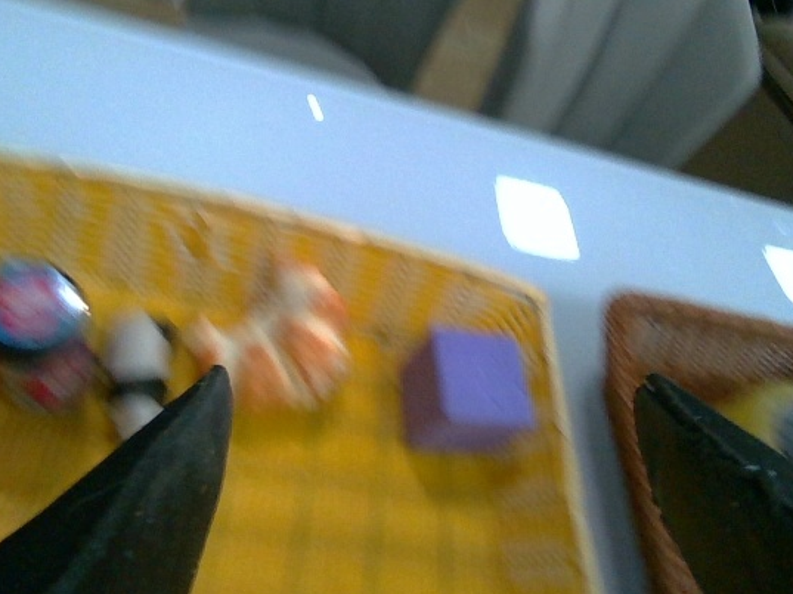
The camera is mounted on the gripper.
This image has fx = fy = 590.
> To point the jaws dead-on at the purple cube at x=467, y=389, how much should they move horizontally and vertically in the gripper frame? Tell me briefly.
It's 0.045 m to the right and 0.160 m down.
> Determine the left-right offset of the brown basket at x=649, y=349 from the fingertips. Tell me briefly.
Should be 0.207 m to the right.
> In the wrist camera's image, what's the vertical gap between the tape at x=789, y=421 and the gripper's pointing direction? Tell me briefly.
I'd say 0.217 m down.
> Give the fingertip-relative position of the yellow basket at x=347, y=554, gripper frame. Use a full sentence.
Travel 0.023 m to the left, 0.225 m down and 0.120 m forward.
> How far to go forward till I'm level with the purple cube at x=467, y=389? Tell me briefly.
Around 0.179 m to go.
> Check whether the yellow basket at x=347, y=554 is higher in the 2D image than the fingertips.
No.
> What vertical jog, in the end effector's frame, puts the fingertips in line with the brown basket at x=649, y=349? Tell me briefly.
Go 0.216 m down.
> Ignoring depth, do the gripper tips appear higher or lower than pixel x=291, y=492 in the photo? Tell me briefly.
In the photo, the gripper tips appear higher than pixel x=291, y=492.
